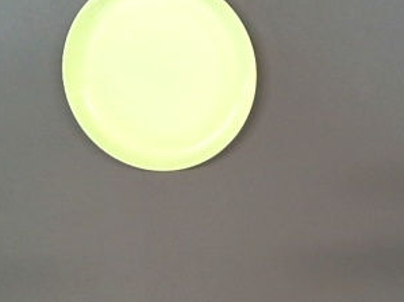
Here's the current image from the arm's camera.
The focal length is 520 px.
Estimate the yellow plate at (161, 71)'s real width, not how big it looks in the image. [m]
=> 0.187 m
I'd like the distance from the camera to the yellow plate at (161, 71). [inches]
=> 20.1 in
